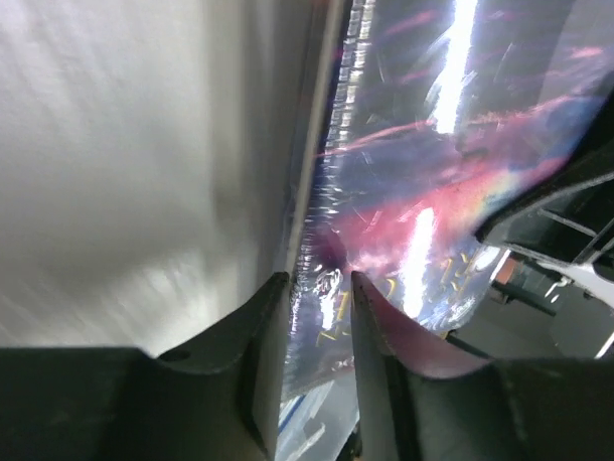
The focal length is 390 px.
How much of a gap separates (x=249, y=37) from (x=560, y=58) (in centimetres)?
12.5

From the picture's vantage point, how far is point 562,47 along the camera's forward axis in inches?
5.82

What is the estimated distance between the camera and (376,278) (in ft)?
0.534

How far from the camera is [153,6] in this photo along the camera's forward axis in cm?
8.1

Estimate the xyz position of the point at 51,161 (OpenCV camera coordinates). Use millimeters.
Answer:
(-50, -14, 78)

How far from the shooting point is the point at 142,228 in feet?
0.345

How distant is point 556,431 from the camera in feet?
0.095

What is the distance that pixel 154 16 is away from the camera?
0.082m

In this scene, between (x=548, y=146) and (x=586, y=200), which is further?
(x=586, y=200)

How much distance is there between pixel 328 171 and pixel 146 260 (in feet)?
0.193

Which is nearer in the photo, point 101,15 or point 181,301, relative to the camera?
point 101,15

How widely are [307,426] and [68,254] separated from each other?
332mm

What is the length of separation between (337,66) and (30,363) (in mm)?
98

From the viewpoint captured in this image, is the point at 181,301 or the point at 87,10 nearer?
the point at 87,10

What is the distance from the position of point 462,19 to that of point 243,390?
0.392 ft

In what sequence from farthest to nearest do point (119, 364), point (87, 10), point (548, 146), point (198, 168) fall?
point (548, 146) > point (198, 168) > point (87, 10) > point (119, 364)

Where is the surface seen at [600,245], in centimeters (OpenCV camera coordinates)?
(16.3, 0.8, 21.2)

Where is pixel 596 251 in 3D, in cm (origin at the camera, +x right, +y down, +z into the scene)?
(16.1, 1.2, 21.3)

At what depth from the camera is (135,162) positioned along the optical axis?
0.094m

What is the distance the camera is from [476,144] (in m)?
0.155

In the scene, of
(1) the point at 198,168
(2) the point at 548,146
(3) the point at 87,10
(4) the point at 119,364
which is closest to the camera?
(4) the point at 119,364

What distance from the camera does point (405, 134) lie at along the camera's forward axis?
0.130 meters

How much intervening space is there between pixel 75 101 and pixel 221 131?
43mm
